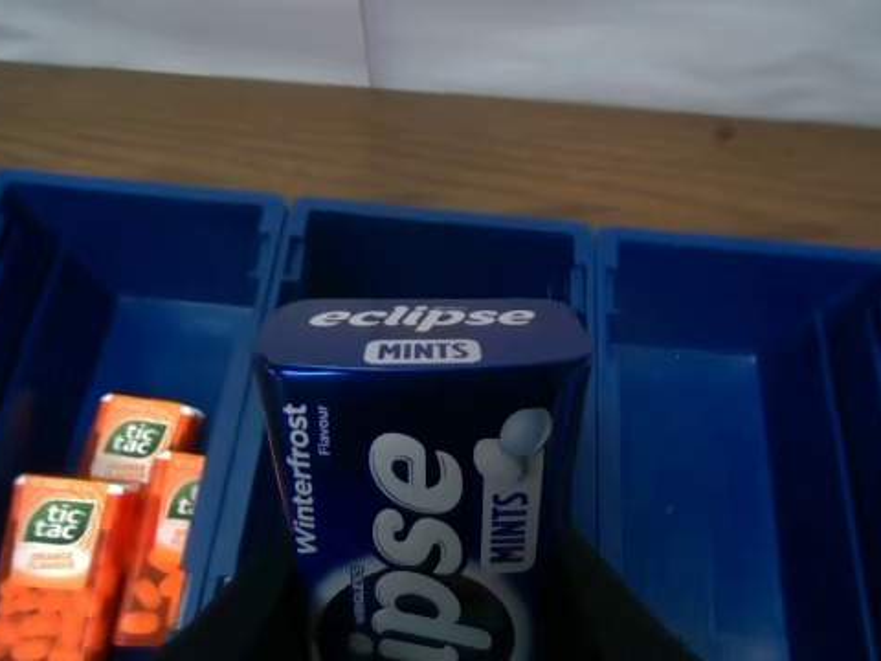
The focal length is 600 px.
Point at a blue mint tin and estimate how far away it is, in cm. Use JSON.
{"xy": [415, 480], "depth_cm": 6.6}
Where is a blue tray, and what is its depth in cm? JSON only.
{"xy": [755, 423], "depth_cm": 24.9}
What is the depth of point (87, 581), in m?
0.194
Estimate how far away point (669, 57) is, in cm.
27.4
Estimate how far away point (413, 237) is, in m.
0.201
